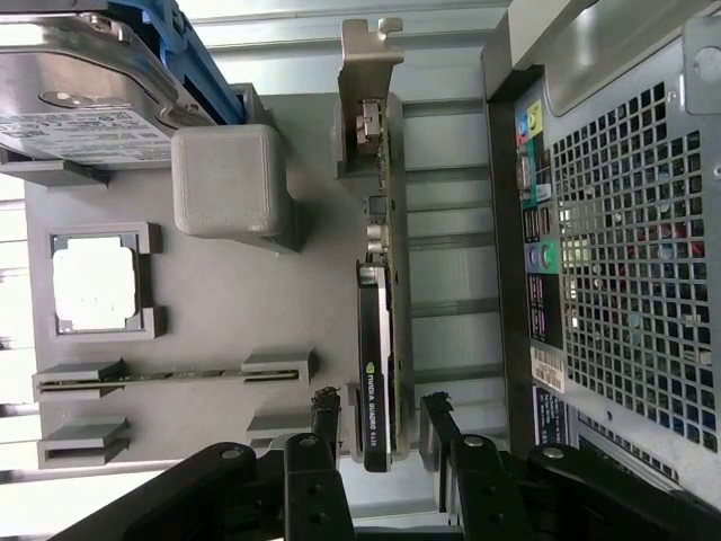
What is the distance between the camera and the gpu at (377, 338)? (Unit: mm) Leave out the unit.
184
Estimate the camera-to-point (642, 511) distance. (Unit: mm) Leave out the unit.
77
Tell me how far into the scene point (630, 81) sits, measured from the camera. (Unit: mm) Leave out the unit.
149
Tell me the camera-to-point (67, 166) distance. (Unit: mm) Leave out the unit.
219
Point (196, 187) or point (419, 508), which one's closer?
point (196, 187)
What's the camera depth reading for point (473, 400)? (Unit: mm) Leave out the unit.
268
